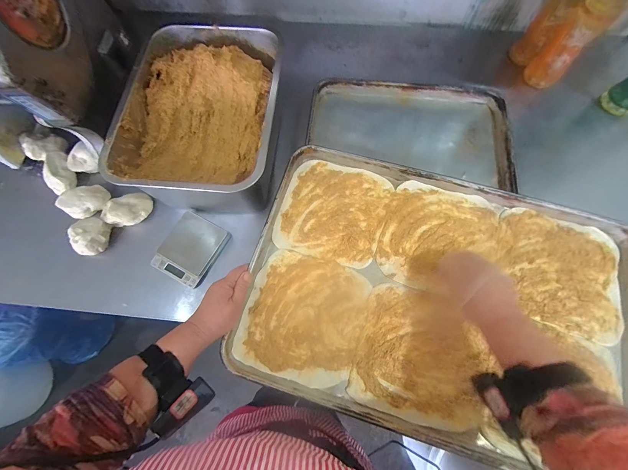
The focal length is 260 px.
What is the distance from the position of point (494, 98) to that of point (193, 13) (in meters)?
0.838

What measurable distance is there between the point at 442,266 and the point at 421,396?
19.2 centimetres

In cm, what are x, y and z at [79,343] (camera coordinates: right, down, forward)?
(-94.0, 43.5, 105.9)

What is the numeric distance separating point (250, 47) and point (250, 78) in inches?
3.09

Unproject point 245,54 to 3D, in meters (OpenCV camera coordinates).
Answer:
(-0.132, -0.349, 0.510)

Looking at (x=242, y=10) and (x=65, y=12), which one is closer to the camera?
(x=65, y=12)

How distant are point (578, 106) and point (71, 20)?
1036 millimetres

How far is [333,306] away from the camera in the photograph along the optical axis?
0.427m

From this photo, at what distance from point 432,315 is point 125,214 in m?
0.587

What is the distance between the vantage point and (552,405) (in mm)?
256

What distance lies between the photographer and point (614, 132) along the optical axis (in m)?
0.605

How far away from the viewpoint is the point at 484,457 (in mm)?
344

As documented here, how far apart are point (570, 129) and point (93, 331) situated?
5.562 ft

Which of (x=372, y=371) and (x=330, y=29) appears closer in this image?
(x=372, y=371)

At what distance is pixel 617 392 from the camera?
1.246ft

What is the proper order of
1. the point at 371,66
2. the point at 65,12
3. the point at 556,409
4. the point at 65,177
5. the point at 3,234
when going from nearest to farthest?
the point at 556,409
the point at 65,12
the point at 65,177
the point at 371,66
the point at 3,234

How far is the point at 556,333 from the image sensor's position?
404 millimetres

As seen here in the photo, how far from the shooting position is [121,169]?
448mm

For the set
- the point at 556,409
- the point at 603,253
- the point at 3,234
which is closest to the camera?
the point at 556,409

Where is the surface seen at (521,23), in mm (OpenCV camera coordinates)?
(545, -558, 693)

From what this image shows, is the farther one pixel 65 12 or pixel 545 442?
pixel 65 12

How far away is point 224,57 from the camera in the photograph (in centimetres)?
49.3

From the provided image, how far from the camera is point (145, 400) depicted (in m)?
0.304
